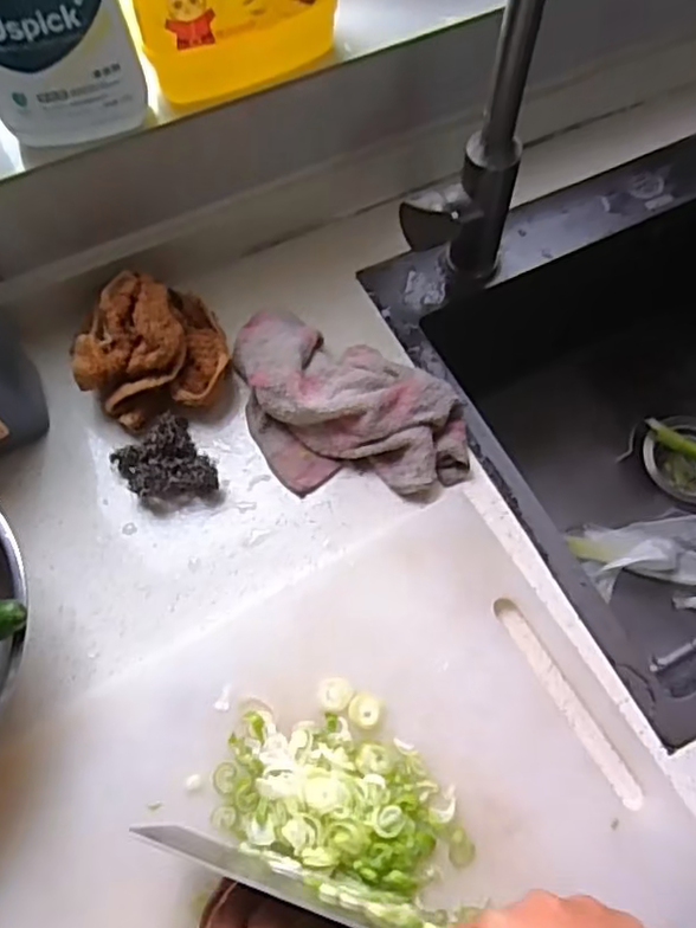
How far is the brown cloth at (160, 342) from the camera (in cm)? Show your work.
Edge pixels: (194, 295), (121, 426)
Physical size ≈ 12.2 cm
Size in pixels = √((194 - 121)² + (426 - 295)²) = 150 px
Focal length ≈ 720 px
Depth = focal length × physical size / size in pixels = 720 × 12.2 / 150 = 58.6 cm
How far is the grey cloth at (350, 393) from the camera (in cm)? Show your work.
Edge pixels: (248, 403), (461, 405)
Physical size ≈ 16.9 cm
Size in pixels = √((461 - 248)² + (405 - 403)²) = 213 px
Depth = focal length × physical size / size in pixels = 720 × 16.9 / 213 = 57.1 cm
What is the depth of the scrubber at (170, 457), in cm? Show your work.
Edge pixels: (158, 417), (213, 496)
Physical size ≈ 7.5 cm
Size in pixels = √((213 - 158)² + (496 - 417)²) = 96 px
Depth = focal length × physical size / size in pixels = 720 × 7.5 / 96 = 56.2 cm
